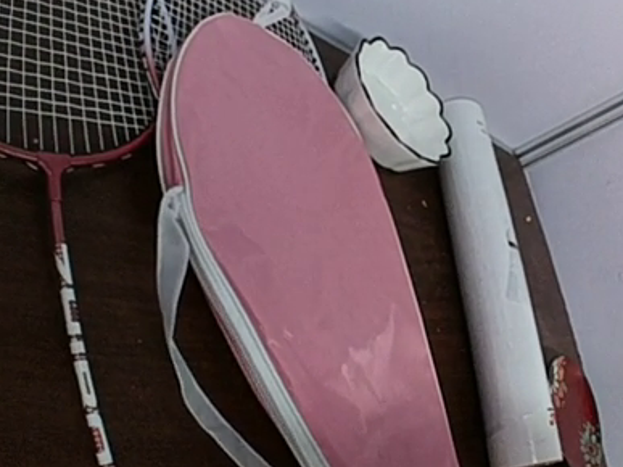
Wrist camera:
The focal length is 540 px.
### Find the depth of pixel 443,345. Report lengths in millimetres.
The camera is 462 mm from pixel 443,345.

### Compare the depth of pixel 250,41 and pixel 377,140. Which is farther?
Pixel 377,140 is farther.

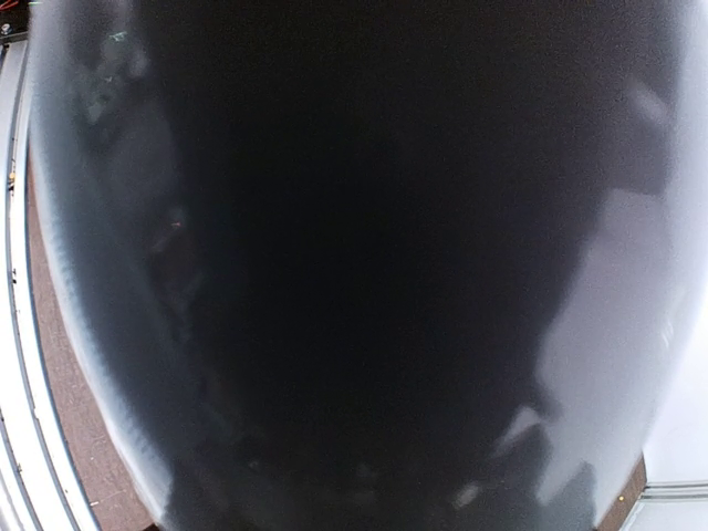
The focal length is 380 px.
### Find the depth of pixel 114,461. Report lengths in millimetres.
The camera is 192 mm from pixel 114,461.

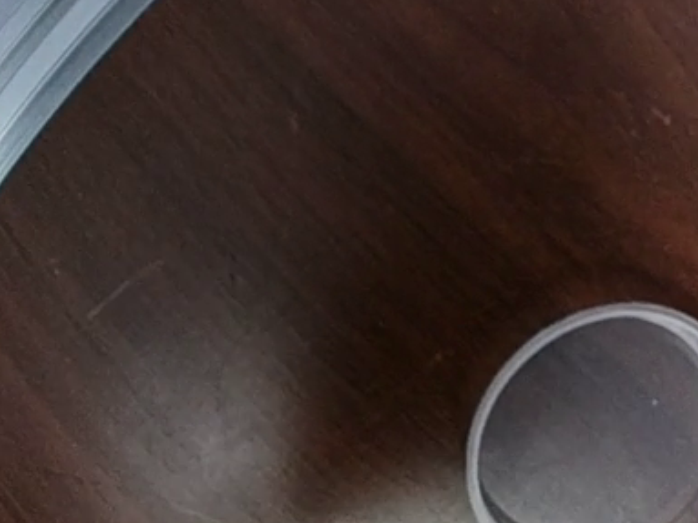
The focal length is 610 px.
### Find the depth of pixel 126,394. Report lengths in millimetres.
The camera is 129 mm from pixel 126,394.

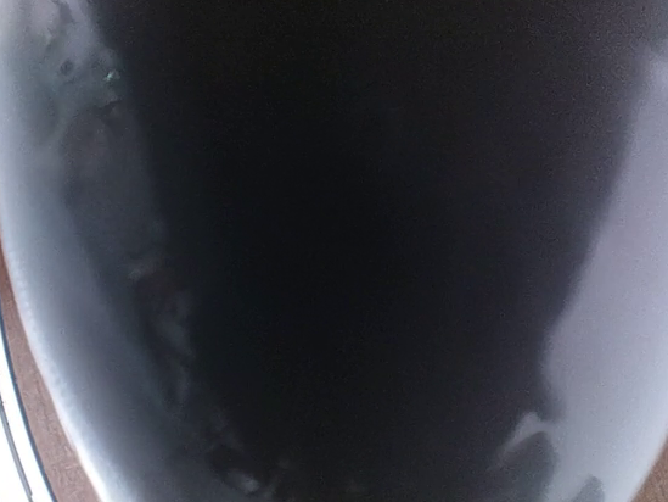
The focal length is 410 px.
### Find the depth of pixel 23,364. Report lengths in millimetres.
The camera is 240 mm from pixel 23,364.

